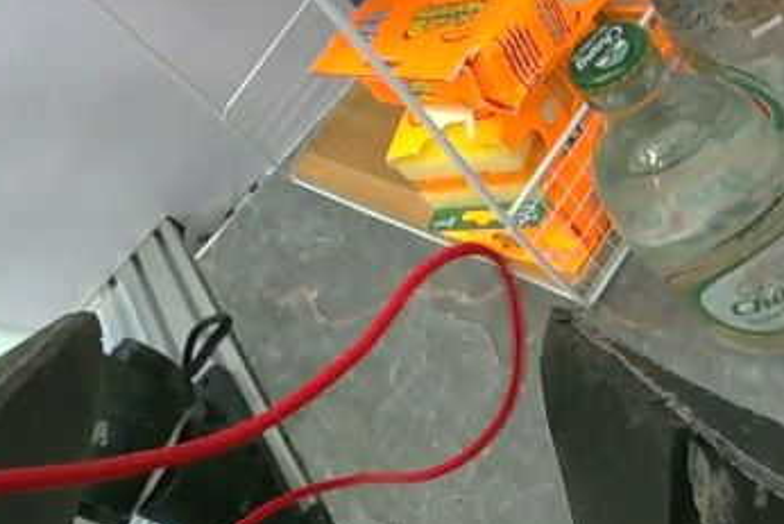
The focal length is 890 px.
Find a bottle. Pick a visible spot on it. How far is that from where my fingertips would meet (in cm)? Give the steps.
Where the fingertips would meet: at (317, 339), depth ≈ 14.9 cm
Bottle: at (705, 196), depth ≈ 29.8 cm
Ahead = object depth - fingertip depth = 29.8 - 14.9 = 14.9 cm
Right of the fingertips ≈ 12.8 cm
Down from the fingertips ≈ -3.0 cm
Straight-line distance = √(ahead² + right² + down²) = √(14.9² + 12.8² + (-3.0)²) = 19.9 cm
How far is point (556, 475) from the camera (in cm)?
40.3
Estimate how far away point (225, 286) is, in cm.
66.4
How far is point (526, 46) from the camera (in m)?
0.37
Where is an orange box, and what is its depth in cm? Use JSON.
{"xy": [488, 1], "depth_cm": 37.4}
